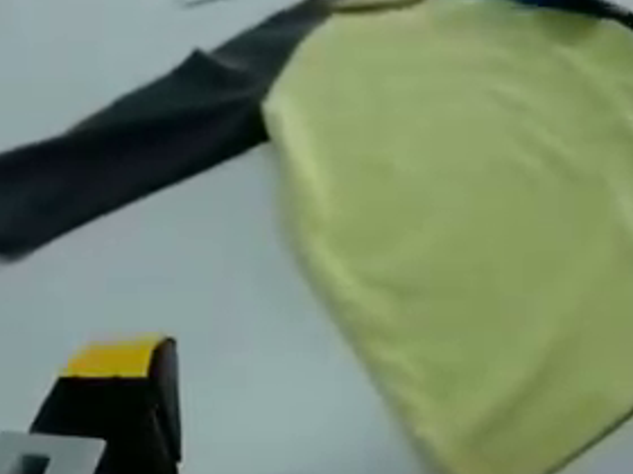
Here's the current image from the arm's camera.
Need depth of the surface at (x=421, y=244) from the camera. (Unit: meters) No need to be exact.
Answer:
Roughly 0.23m from the viewpoint.
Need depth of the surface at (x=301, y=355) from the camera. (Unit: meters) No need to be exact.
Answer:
Roughly 0.20m from the viewpoint.
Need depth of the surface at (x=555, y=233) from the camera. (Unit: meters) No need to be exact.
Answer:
Roughly 0.22m from the viewpoint.
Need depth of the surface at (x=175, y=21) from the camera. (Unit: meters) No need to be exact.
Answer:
Roughly 0.45m from the viewpoint.
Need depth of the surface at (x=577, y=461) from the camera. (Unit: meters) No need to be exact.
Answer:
Roughly 0.15m from the viewpoint.
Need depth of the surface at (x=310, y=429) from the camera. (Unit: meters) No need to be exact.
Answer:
Roughly 0.18m from the viewpoint.
